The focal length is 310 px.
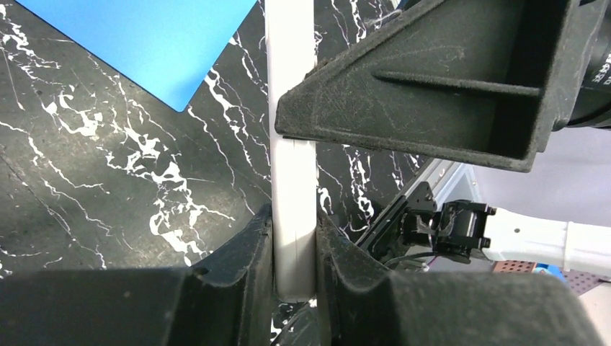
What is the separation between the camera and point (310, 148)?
0.365ft

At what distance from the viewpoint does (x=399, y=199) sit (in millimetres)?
549

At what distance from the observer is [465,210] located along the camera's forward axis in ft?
1.478

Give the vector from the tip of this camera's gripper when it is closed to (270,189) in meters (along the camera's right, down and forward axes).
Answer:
(-0.034, -0.001, 0.242)

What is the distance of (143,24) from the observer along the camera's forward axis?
0.996ft

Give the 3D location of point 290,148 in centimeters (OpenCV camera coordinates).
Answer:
(-0.3, -1.0, 11.0)

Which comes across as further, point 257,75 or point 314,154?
point 257,75

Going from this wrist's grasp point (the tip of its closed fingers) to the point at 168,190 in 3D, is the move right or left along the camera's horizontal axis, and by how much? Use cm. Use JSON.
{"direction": "left", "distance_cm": 13.2}

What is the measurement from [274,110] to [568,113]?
0.336ft

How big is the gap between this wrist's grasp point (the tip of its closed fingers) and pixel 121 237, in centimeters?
22.1

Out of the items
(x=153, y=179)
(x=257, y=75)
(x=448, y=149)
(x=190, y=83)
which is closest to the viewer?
(x=448, y=149)

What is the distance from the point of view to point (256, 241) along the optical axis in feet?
0.331

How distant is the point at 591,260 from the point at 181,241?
459 mm

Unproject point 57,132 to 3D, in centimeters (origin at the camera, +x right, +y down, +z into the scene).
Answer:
(-20.8, -3.7, 26.4)

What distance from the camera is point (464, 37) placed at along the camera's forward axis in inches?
3.97

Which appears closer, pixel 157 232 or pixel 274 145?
pixel 274 145

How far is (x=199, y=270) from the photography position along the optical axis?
0.077 m

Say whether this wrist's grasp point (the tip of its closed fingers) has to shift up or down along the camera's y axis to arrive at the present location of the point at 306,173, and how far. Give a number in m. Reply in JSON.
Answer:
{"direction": "up", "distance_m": 0.019}

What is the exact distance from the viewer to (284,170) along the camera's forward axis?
0.366ft

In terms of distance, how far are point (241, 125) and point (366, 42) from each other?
288 millimetres

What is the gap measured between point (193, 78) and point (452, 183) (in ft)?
1.869

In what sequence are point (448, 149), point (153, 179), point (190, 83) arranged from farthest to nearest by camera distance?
point (190, 83) > point (153, 179) > point (448, 149)

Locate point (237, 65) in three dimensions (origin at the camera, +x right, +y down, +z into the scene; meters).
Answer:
(-0.074, -0.131, 0.369)

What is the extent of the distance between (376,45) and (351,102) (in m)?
0.019

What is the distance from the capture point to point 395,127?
0.346 feet

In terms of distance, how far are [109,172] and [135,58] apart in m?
0.112

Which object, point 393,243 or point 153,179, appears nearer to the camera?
point 153,179
